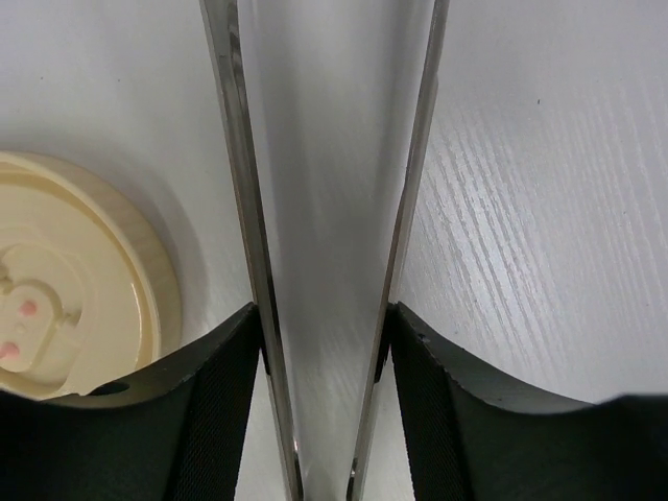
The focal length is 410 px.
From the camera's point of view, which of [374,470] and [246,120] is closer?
[246,120]

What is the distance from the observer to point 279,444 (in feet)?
0.547

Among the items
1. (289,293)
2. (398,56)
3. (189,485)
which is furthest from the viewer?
(289,293)

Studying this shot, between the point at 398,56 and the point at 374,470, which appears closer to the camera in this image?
the point at 398,56

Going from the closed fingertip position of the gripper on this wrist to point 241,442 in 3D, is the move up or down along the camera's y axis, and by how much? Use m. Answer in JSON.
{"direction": "down", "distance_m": 0.031}

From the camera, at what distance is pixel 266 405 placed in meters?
0.164

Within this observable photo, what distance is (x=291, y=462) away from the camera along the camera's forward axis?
0.169 metres

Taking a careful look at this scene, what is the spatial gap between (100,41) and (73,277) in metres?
0.084

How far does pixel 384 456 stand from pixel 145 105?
0.529ft

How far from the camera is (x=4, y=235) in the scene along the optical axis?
0.149m

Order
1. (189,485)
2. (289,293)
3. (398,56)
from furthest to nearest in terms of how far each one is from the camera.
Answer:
(289,293)
(398,56)
(189,485)

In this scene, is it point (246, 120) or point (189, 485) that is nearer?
point (189, 485)

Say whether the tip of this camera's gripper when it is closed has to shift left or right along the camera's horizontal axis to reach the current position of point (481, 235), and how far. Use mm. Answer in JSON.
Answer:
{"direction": "right", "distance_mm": 55}

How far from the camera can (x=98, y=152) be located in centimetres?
14.6

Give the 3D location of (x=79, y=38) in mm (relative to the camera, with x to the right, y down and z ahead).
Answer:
(-87, -74, 138)

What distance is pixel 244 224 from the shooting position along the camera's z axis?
5.83 inches

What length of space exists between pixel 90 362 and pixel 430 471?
5.40 inches

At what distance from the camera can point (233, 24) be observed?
0.134 meters

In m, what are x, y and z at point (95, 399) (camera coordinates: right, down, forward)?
(-0.039, 0.024, 0.066)

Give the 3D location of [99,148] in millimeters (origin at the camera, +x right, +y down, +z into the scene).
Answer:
(-84, -38, 146)

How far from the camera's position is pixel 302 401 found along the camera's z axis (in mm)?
162

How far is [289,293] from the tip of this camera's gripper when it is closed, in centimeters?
1.4

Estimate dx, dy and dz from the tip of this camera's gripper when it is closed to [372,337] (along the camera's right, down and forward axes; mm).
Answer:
(18, 11, 5)

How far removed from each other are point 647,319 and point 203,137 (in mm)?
171

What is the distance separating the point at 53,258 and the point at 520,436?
0.163 metres

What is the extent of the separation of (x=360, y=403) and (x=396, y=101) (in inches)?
4.44

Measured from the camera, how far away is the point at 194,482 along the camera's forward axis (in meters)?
0.073
